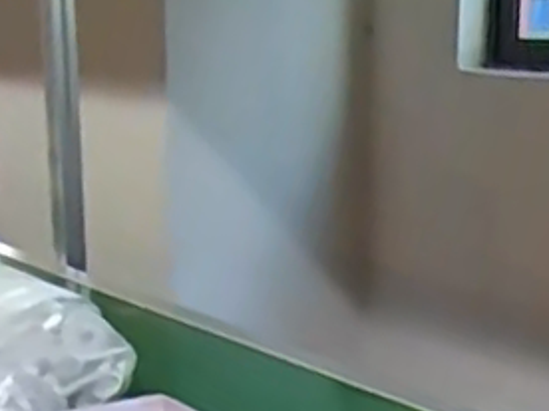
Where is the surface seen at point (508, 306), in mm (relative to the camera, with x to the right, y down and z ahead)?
(527, 229, 2631)

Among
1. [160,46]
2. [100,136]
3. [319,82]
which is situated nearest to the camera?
[100,136]

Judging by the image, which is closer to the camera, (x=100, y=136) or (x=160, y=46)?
(x=100, y=136)

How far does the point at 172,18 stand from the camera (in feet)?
6.825

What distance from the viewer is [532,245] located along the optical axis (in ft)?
8.637

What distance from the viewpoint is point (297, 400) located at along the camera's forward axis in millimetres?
2272

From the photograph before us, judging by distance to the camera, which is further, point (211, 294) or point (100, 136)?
point (211, 294)

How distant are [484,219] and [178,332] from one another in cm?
88.7

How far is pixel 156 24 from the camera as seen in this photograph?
2.035 m

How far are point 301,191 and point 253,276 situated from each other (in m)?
0.206

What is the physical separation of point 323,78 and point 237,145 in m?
0.262

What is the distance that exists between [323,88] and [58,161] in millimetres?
759

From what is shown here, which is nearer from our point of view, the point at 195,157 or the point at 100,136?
the point at 100,136

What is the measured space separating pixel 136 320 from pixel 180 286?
356 millimetres

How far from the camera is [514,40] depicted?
7.433 ft

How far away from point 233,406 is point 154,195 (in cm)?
41.9

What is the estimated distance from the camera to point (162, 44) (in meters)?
2.069

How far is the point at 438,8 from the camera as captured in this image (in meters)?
2.506

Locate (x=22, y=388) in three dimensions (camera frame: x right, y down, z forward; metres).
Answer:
(-0.221, 0.160, 1.008)

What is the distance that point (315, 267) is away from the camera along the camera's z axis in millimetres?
2478

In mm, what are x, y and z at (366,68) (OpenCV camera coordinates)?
(193, -285, 2475)

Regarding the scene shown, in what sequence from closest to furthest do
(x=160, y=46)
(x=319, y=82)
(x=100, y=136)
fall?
1. (x=100, y=136)
2. (x=160, y=46)
3. (x=319, y=82)

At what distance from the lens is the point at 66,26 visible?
1.794 m
